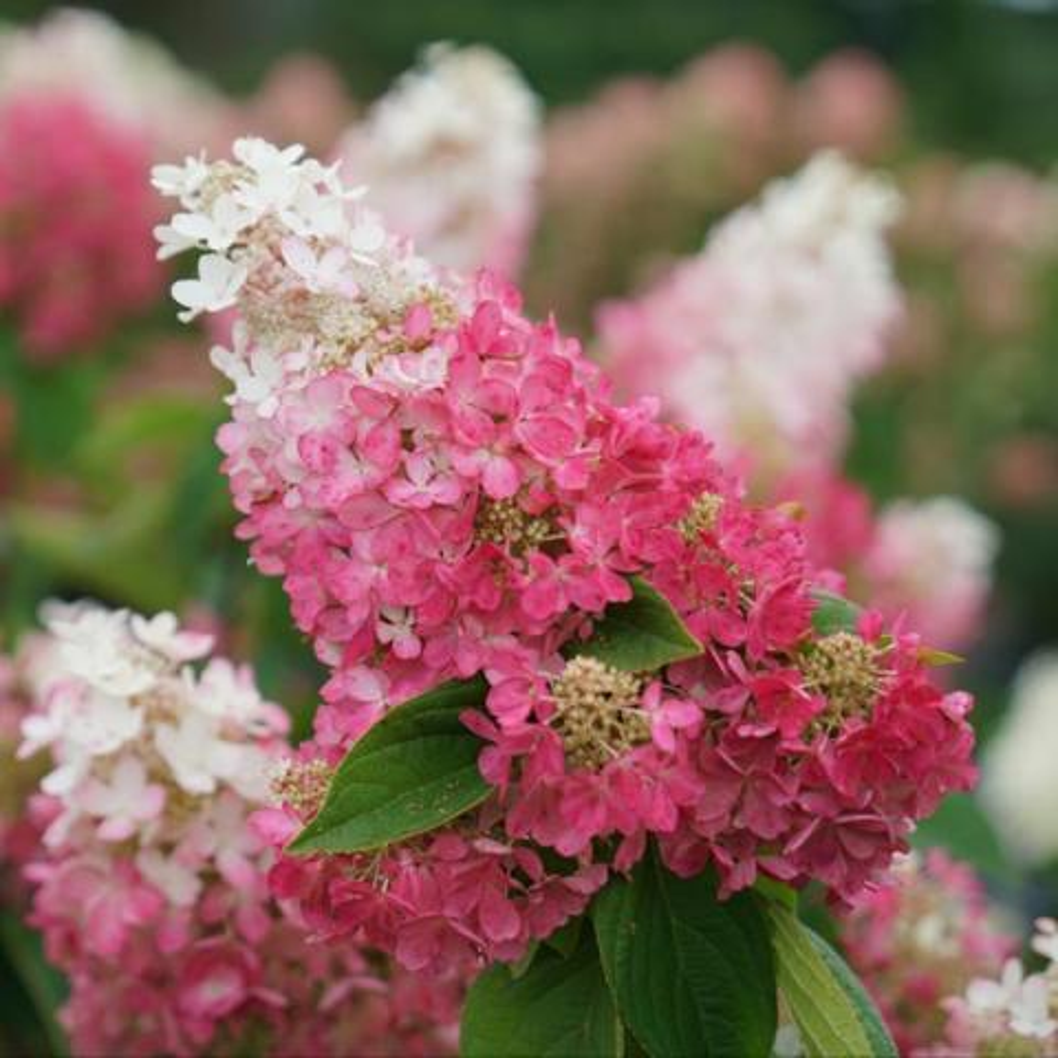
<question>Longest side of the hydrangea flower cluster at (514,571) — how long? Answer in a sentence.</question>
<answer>I make the hydrangea flower cluster at (514,571) about 253 mm.</answer>
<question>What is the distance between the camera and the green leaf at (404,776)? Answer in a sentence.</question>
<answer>The green leaf at (404,776) sits about 839 mm away.</answer>
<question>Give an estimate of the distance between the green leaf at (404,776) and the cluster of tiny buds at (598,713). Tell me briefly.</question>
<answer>Roughly 54 mm.</answer>
